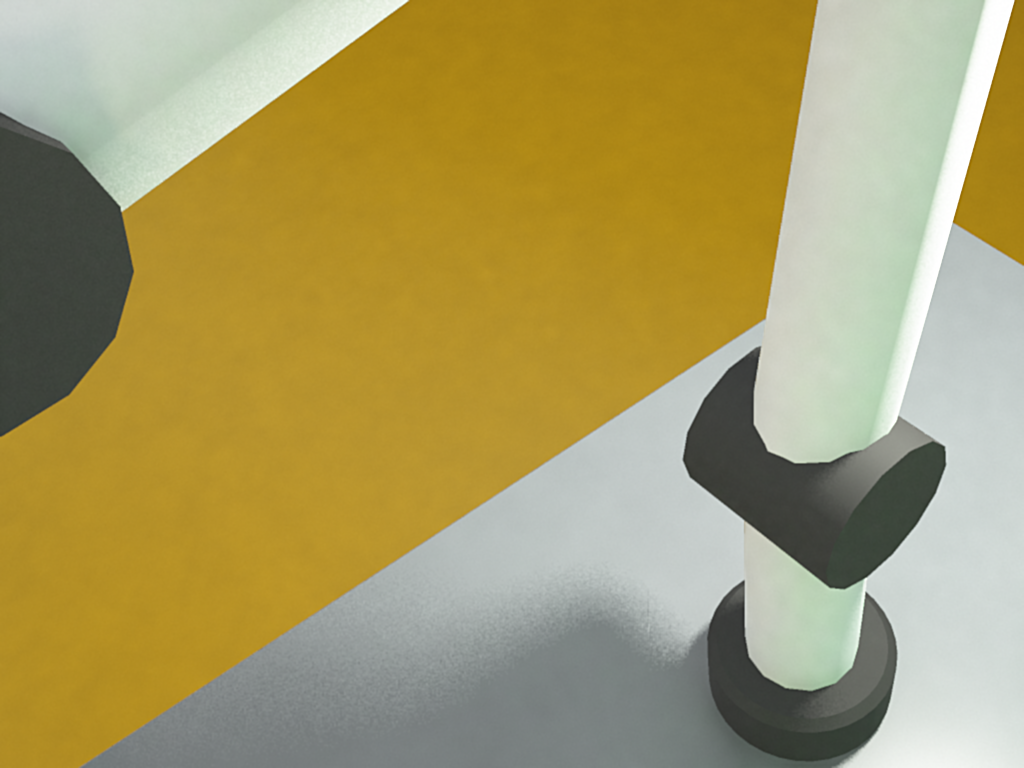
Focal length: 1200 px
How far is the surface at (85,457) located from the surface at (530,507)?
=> Approximately 1.30 m.
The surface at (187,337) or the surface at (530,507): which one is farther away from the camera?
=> The surface at (187,337).
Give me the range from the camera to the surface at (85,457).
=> Approximately 1.74 m.
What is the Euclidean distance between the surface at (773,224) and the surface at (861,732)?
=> Approximately 1.44 m.
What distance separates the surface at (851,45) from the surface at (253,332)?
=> Approximately 1.64 m.
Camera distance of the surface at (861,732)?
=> Approximately 0.48 m.
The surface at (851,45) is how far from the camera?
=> Approximately 0.29 m.
